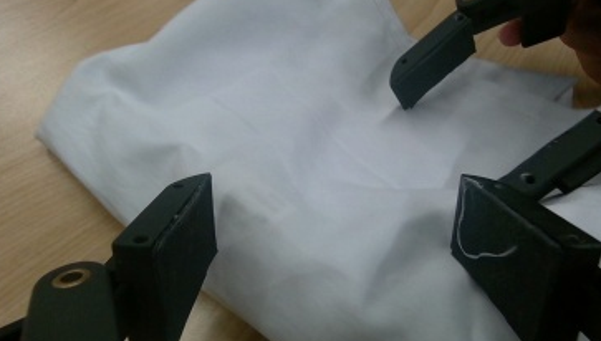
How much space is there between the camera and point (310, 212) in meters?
0.104

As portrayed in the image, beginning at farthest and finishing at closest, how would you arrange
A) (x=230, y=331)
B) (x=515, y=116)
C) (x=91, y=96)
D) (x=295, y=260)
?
(x=515, y=116) → (x=91, y=96) → (x=230, y=331) → (x=295, y=260)

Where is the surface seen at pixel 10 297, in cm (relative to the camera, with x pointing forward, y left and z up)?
(11.9, 9.7, -4.2)

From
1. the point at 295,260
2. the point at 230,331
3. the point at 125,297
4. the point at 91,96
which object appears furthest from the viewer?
the point at 91,96

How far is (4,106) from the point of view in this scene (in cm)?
16.7

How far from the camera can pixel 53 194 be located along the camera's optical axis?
5.63 inches

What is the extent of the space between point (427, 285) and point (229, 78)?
0.391 ft

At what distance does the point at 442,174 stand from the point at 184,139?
101 mm

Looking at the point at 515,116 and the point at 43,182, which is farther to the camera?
the point at 515,116

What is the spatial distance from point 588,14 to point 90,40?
0.250 m

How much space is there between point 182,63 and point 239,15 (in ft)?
0.123

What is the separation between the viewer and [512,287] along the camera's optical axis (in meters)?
0.074

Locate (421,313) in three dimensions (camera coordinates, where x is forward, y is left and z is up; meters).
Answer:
(0.087, -0.030, -0.035)

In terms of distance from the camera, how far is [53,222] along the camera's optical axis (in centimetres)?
13.6

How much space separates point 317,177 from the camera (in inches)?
5.01

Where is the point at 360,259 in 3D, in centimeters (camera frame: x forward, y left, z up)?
(9.2, -1.5, -2.3)

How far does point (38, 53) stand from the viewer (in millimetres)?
190

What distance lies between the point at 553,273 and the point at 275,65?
141 millimetres

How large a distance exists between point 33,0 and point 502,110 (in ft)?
0.896

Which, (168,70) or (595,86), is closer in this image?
(168,70)

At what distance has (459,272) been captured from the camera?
0.093m

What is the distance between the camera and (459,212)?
3.76 inches

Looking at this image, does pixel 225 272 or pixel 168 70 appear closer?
pixel 225 272
